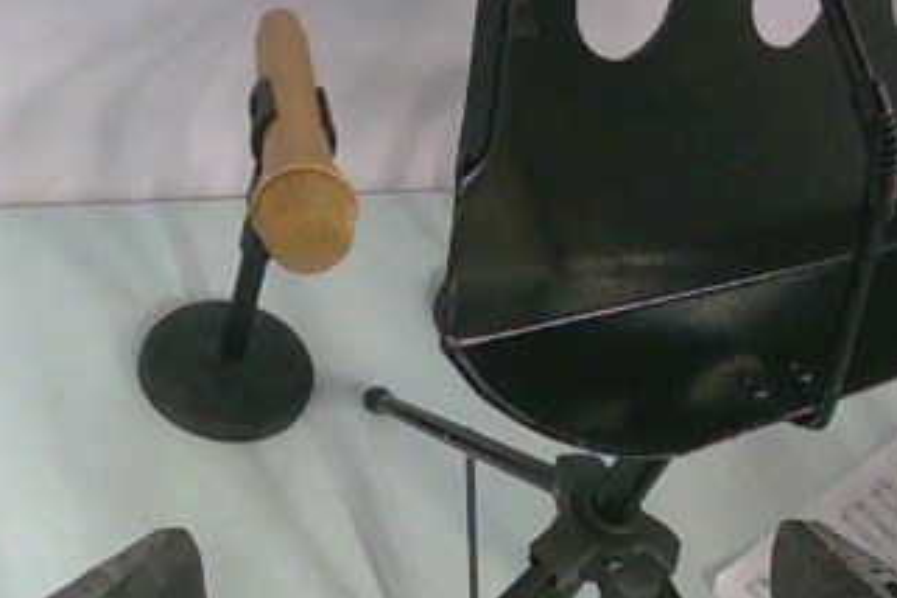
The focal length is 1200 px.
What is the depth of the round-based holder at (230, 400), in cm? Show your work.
True size ≈ 11.3 cm
Edges: (140, 349), (310, 395)
Apparent size = sqrt((310 - 140)^2 + (395 - 349)^2) = 176 px
Depth = focal length * true size / apparent size = 1200 * 11.3 / 176 = 77.0 cm
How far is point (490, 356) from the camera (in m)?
0.208
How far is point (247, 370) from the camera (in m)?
0.790
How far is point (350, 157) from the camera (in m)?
0.935
